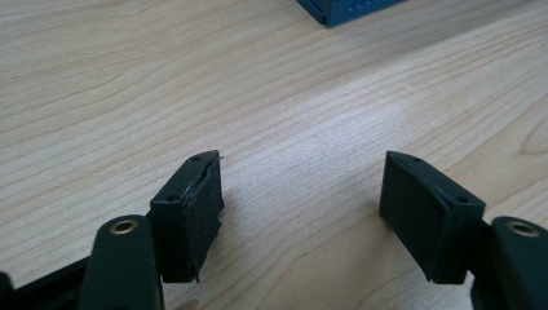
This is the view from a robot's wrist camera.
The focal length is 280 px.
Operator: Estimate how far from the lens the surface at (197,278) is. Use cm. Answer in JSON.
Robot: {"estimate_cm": 7.2}
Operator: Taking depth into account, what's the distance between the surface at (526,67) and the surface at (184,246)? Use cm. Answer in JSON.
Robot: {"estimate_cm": 18.4}
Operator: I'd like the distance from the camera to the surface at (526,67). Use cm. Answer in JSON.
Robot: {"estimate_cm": 14.4}
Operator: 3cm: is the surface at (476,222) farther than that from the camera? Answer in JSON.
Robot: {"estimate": true}
